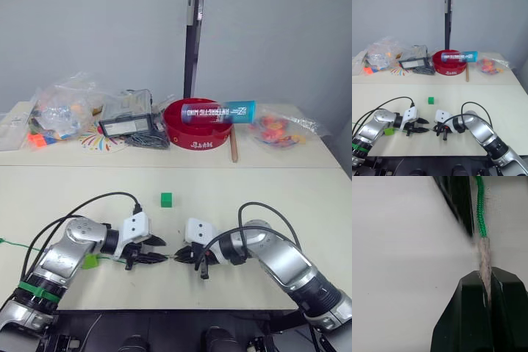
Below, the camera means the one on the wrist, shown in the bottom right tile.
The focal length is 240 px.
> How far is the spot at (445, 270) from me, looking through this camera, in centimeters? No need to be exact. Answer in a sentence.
Looking through the camera, the spot at (445, 270) is about 10 cm away.
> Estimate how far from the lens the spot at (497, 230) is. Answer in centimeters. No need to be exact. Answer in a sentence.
The range from the camera to the spot at (497, 230) is 10 cm.
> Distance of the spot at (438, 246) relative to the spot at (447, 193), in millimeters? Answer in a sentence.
The spot at (447, 193) and the spot at (438, 246) are 24 mm apart.
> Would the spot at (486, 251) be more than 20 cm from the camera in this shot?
No.
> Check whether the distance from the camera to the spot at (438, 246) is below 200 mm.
Yes.
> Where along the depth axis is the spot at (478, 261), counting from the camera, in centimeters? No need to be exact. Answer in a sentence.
The spot at (478, 261) appears at a camera distance of 10 cm.
